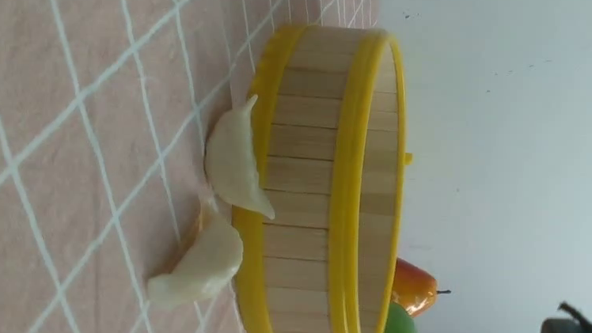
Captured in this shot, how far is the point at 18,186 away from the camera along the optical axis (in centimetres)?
21.5

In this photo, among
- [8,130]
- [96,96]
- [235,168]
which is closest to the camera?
[8,130]

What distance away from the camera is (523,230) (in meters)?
0.867

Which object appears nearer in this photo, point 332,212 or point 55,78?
point 55,78

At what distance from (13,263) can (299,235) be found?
0.168m

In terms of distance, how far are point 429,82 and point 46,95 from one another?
63.8 cm

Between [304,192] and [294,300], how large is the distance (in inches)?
2.41

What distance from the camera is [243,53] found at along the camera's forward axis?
37.8cm

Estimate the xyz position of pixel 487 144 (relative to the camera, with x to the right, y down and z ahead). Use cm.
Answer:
(22.6, -2.7, 83.0)

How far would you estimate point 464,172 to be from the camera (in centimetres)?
85.2

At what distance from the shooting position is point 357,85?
369 millimetres

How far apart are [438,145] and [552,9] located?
0.201 metres

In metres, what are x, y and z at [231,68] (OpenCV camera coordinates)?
(-0.032, -0.049, 0.363)

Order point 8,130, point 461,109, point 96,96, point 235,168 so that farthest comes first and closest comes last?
point 461,109 > point 235,168 > point 96,96 > point 8,130

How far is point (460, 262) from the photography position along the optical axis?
90.8 cm

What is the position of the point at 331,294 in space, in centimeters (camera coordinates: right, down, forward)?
(1.8, 6.7, 36.8)

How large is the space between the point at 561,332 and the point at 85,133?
182 mm

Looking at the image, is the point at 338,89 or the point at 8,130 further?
the point at 338,89

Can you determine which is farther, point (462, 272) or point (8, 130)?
point (462, 272)

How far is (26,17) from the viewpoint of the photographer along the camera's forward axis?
21.2 cm

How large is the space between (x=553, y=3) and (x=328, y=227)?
1.683 feet

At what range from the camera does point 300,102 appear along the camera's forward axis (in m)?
0.369

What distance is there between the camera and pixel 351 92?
36.7 centimetres
